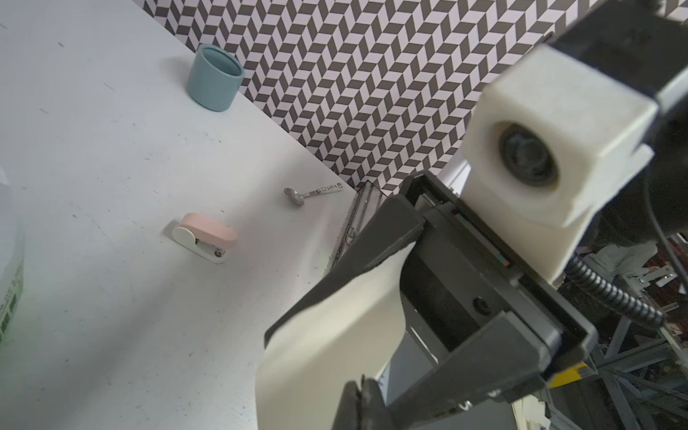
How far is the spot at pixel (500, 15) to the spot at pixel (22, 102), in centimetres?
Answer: 69.0cm
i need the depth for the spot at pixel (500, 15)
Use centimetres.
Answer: 53.3cm
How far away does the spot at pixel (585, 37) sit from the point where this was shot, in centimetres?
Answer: 7.3cm
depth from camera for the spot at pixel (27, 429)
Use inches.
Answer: 8.4in
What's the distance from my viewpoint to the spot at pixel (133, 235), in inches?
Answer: 13.1in
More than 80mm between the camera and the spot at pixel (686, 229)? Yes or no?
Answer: Yes
